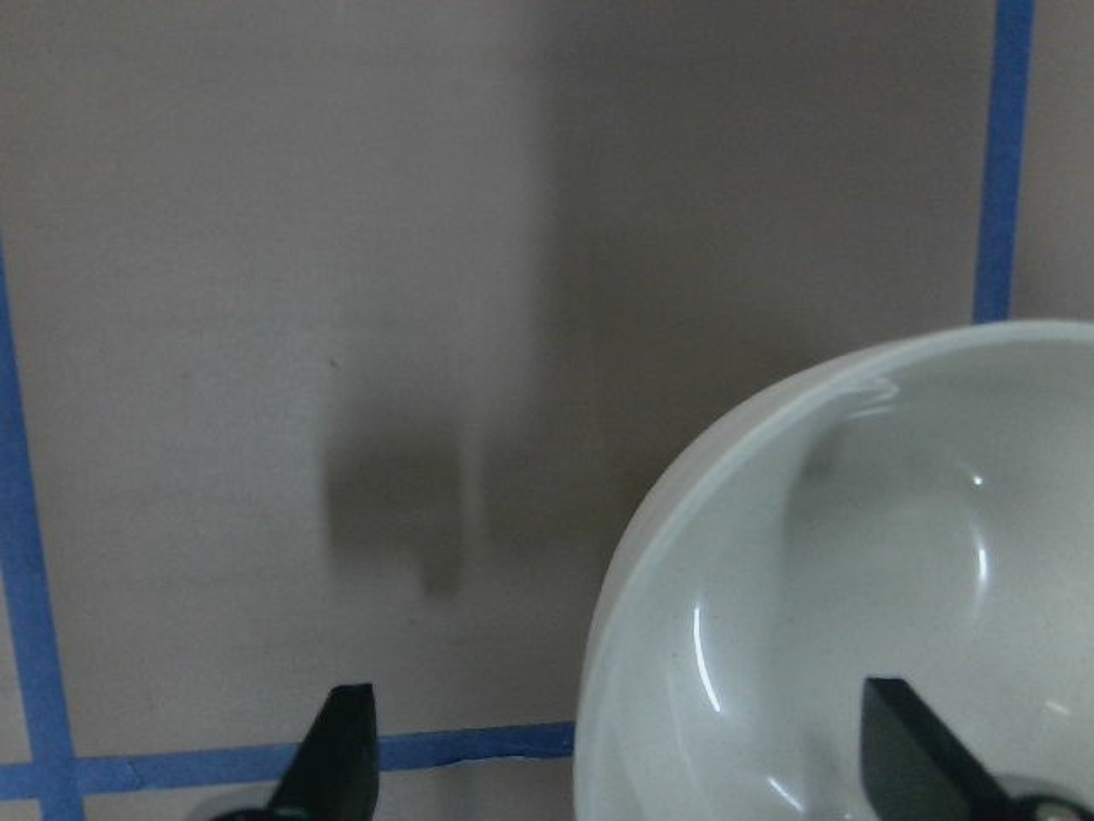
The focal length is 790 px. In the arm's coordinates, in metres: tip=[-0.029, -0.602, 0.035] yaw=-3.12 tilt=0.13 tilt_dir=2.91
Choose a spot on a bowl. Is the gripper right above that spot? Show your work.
Bowl: pixel (882, 517)
Where the gripper would land: (581, 615)
Gap right in the picture ≈ 0.079 m
Gap up in the picture ≈ 0.021 m
Picture right, in the arm's axes = (cos(yaw), sin(yaw)) = (cos(-3.12), sin(-3.12)) = (-1.000, -0.022)
Picture up, in the arm's axes = (-sin(yaw), cos(yaw)) = (0.022, -1.000)
Move = gap right × picture right + gap up × picture up = 0.079 × (-1.000, -0.022) + 0.021 × (0.022, -1.000) = (-0.079, -0.023) m
Goal = tip + move = (-0.029, -0.602) + (-0.079, -0.023) = (-0.108, -0.625) m
Distance to move = √((-0.079)² + (-0.023)²) = 0.082 m
Lined up (within 0.02 m)? 0.082 ≥ 0.02, so no
